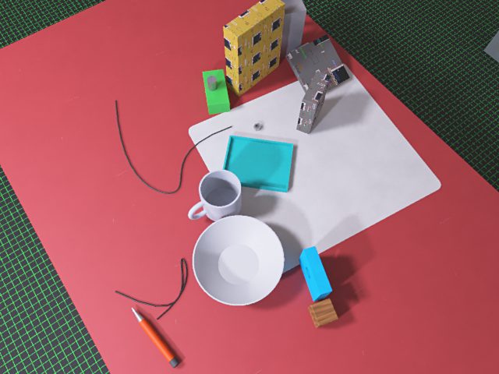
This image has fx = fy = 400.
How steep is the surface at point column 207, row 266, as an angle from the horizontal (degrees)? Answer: 44
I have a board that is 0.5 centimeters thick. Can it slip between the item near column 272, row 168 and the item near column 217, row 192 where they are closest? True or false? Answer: True.
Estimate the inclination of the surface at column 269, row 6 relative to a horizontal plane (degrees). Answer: 0
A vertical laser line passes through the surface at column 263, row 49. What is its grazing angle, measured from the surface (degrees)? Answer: 0
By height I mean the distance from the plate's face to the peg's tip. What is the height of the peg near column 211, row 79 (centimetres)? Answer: 2.9
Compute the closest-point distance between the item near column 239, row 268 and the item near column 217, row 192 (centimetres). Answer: 0.9
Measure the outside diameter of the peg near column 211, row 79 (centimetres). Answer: 2.2
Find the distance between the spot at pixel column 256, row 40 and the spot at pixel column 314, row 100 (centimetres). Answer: 18.2
